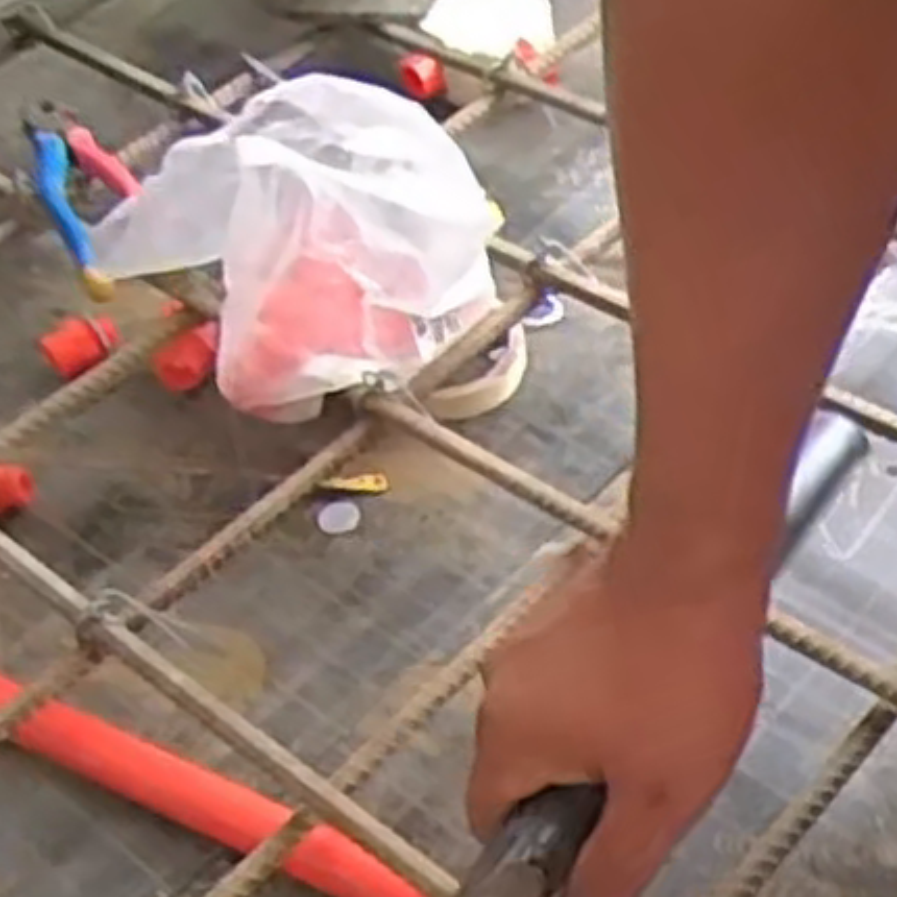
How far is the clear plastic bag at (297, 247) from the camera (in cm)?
72.5
